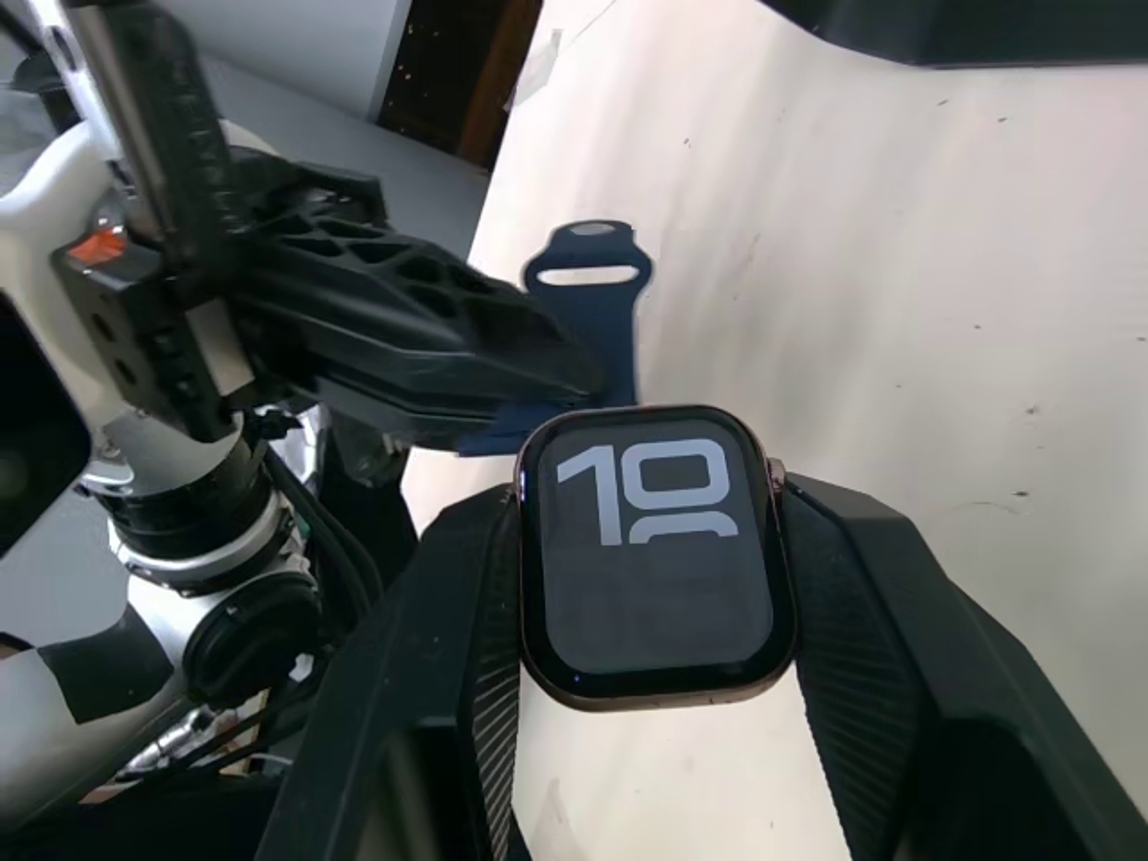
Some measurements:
**Question:** How wide is the watch, for grasping purposes (cm)?
**Answer:** about 3.3 centimetres

